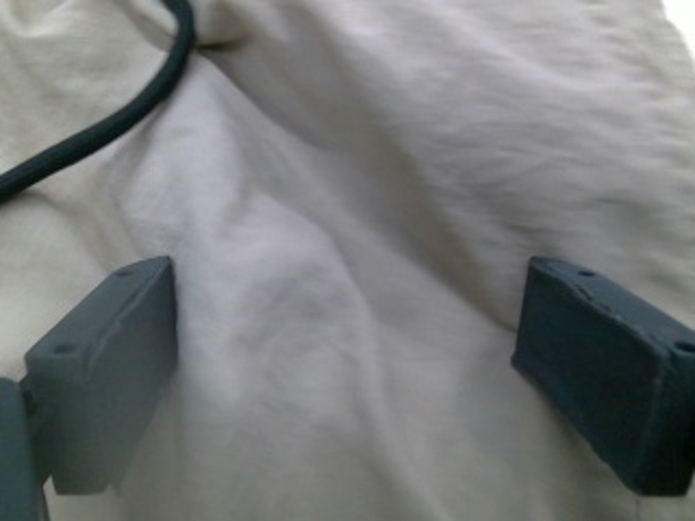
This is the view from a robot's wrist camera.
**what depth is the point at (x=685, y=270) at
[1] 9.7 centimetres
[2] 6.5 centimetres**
1

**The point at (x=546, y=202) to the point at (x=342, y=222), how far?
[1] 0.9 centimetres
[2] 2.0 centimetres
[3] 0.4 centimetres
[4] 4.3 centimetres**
4

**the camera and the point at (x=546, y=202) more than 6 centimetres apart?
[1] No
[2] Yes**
2

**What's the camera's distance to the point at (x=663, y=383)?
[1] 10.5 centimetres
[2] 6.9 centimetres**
2

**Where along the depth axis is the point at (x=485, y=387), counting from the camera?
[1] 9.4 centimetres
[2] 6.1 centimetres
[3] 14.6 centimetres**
1

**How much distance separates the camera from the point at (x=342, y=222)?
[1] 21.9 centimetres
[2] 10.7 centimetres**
2

